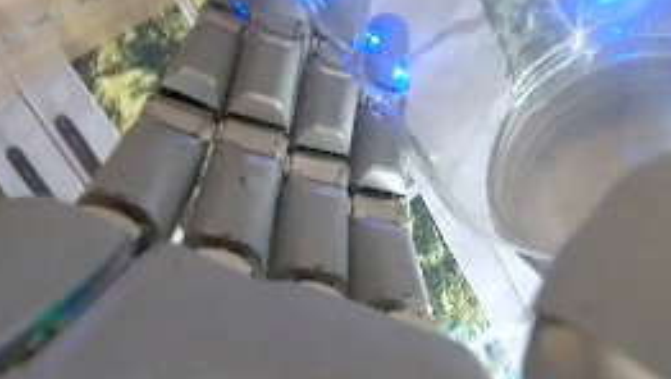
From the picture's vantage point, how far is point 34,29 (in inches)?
10.73

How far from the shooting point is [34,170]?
516 mm

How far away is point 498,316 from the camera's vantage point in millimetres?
733

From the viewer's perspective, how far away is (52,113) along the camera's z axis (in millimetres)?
515

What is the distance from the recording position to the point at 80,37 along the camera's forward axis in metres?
0.393

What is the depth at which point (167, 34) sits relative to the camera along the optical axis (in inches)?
21.35

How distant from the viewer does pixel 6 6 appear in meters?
0.199

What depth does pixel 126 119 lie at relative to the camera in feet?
1.771
